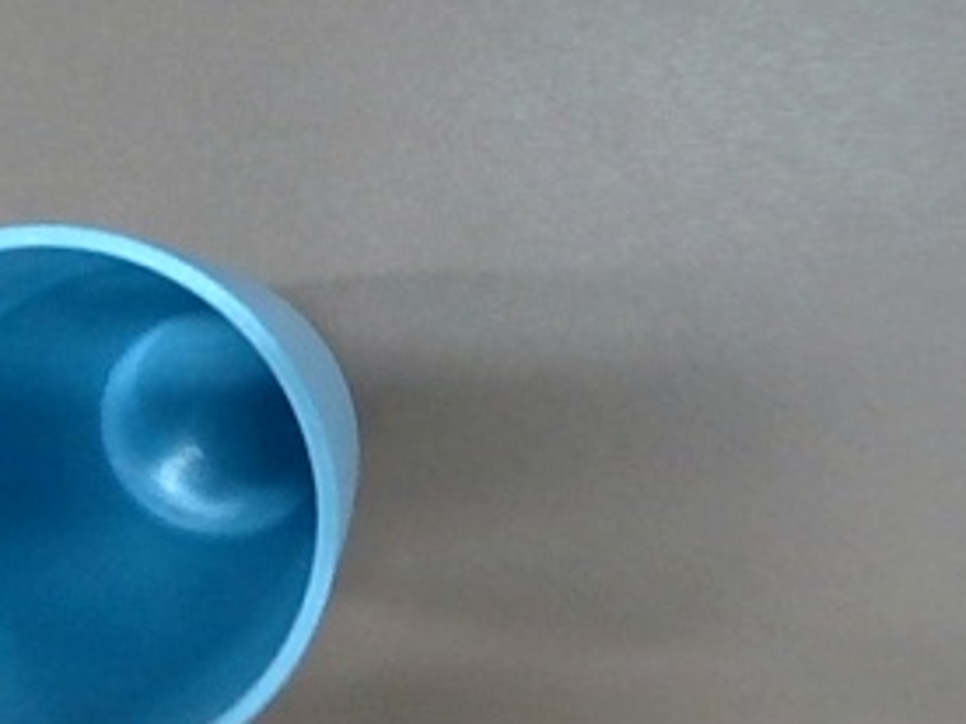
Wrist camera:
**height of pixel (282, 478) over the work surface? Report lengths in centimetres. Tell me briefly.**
Pixel (282, 478) is 0.0 cm above the work surface.

